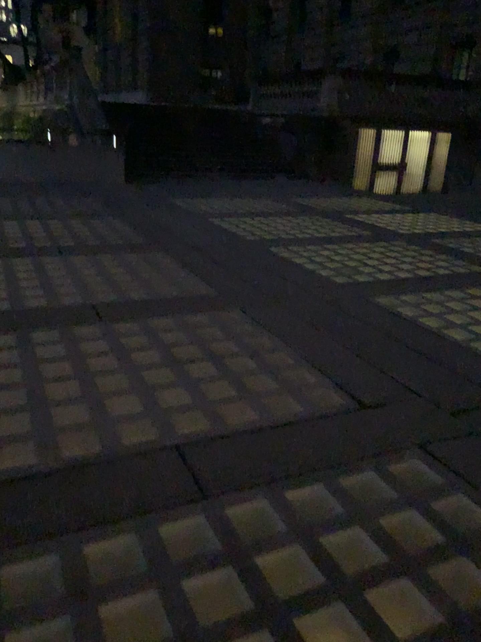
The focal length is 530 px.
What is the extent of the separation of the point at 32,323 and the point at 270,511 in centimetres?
245

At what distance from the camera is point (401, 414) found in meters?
2.93

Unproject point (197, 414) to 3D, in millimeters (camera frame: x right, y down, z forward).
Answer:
(-220, 528, 2826)

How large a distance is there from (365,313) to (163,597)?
10.8ft

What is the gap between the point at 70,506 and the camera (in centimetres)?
206

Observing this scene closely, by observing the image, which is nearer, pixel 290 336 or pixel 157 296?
pixel 290 336

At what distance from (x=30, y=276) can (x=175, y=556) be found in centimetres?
355

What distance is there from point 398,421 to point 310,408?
0.47 metres

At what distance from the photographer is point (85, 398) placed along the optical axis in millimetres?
2883

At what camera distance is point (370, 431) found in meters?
2.74

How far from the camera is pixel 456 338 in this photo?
4.10 metres

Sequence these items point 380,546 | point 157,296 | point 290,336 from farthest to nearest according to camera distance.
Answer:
point 157,296, point 290,336, point 380,546

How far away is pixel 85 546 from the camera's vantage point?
1878mm

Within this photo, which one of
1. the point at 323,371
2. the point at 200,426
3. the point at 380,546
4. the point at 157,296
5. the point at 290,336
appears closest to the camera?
the point at 380,546

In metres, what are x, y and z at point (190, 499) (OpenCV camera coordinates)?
(-0.20, 0.75, 2.16)

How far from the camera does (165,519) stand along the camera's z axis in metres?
2.05

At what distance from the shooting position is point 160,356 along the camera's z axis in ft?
11.4

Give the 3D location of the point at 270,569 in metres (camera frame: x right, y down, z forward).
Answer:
(0.11, 0.88, 1.85)

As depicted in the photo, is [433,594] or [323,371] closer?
[433,594]

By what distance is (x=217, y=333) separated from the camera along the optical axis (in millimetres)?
3887

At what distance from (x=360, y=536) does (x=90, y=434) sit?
133 centimetres

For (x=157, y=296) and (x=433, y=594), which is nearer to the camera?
(x=433, y=594)

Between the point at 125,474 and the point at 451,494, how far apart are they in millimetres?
1397
